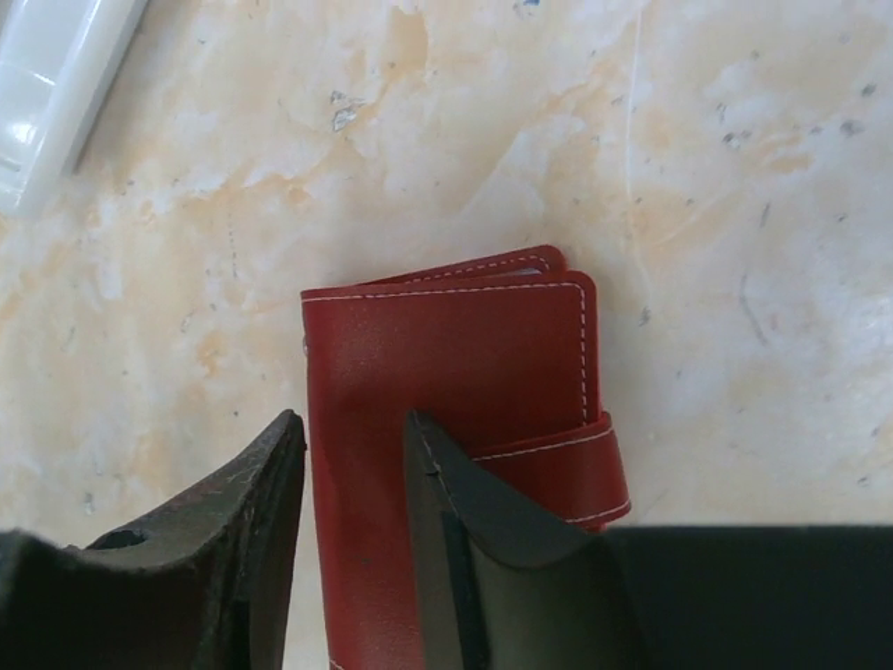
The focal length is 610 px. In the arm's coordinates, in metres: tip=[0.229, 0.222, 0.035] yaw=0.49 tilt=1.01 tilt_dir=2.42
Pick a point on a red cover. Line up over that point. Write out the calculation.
Red cover: at (461, 341)
Where the gripper would land: (356, 421)
Offset right in the picture ≈ 0.025 m
Offset up in the picture ≈ 0.019 m
Picture right, in the arm's axes = (cos(yaw), sin(yaw)) = (cos(0.49), sin(0.49)) = (0.882, 0.471)
Picture up, in the arm's axes = (-sin(yaw), cos(yaw)) = (-0.471, 0.882)
Move = offset right × picture right + offset up × picture up = 0.025 × (0.882, 0.471) + 0.019 × (-0.471, 0.882) = (0.013, 0.029) m
Goal = tip + move = (0.229, 0.222) + (0.013, 0.029) = (0.242, 0.251) m
Length of the move = √(0.013² + 0.029²) = 0.032 m
Lined up already (within 0.02 m)? 0.032 ≥ 0.02, so no
